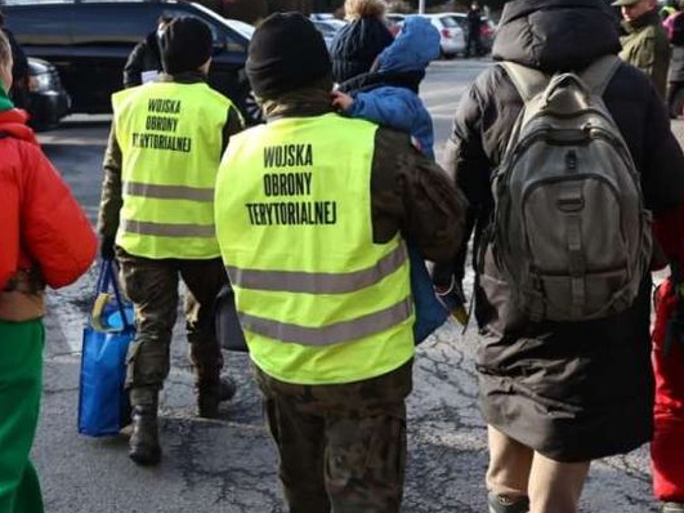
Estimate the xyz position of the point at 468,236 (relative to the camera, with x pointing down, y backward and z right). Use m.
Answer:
(-0.06, -3.54, 0.37)

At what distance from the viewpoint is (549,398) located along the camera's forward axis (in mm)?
3604

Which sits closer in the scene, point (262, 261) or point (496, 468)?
point (262, 261)

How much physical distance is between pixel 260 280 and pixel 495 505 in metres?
1.35

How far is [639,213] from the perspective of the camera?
3336 millimetres

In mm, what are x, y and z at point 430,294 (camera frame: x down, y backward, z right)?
(109, -3446, 252)

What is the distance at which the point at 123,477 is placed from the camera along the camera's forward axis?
490cm

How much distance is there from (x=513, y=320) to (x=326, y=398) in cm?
70

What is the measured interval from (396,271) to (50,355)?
12.7 ft

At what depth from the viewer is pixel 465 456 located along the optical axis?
202 inches

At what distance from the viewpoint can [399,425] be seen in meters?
3.37

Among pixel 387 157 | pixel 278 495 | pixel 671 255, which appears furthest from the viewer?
pixel 278 495

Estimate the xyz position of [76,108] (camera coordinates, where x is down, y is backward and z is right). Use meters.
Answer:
(-2.28, -18.34, -4.10)

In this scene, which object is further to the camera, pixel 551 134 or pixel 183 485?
pixel 183 485

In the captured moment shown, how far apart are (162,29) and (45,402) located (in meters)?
2.00

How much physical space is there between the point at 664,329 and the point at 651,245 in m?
0.69

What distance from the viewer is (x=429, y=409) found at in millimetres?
5752

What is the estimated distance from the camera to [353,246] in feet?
10.4

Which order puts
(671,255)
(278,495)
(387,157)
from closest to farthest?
(387,157) < (671,255) < (278,495)

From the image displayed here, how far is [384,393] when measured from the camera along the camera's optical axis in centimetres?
328

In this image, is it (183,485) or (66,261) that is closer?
(66,261)

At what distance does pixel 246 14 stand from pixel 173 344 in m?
35.2

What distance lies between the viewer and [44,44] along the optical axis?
17.8 meters
